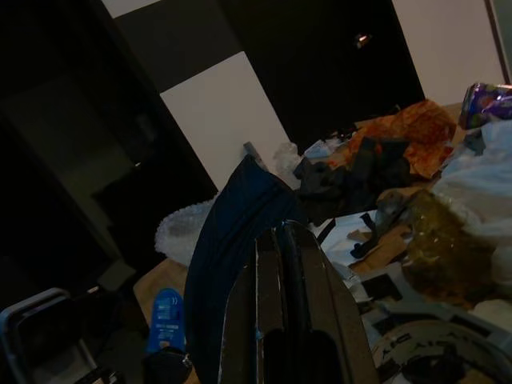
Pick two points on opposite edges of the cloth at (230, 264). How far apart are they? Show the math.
Physical size ≈ 7.6 cm
Endpoints: (187, 342), (279, 179)
Size in pixels = √((279 - 187)² + (342 - 179)²) = 187 px
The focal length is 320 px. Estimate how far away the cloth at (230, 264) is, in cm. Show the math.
Depth = focal length · physical size / size in pixels = 320 · 7.6 / 187 = 13.0 cm
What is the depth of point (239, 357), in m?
0.065
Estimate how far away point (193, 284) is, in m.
0.128
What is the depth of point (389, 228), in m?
0.386
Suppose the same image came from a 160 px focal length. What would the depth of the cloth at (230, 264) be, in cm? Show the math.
Depth = focal length · physical size / size in pixels = 160 · 7.6 / 187 = 6.5 cm
